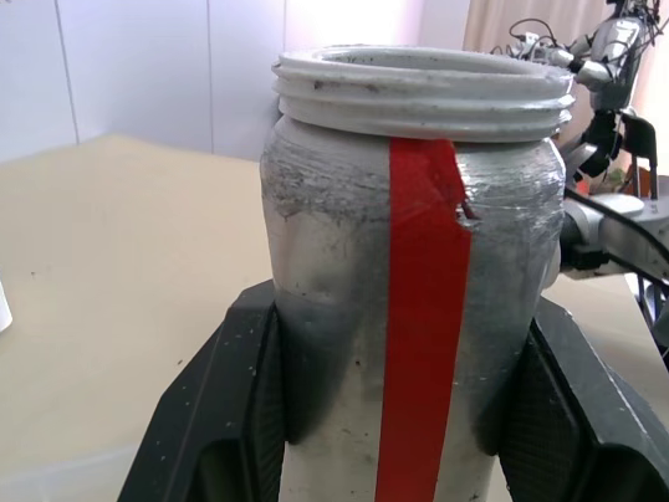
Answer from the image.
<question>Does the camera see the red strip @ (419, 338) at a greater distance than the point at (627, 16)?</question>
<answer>Nope.</answer>
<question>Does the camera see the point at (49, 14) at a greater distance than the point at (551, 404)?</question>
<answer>Yep.</answer>
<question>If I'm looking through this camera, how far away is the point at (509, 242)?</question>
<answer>6.1 centimeters.</answer>
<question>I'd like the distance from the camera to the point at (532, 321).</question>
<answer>7.6 centimeters.</answer>
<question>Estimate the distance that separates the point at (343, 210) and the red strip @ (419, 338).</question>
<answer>1.9 centimeters.</answer>
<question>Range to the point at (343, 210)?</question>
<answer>6.1 centimeters.</answer>
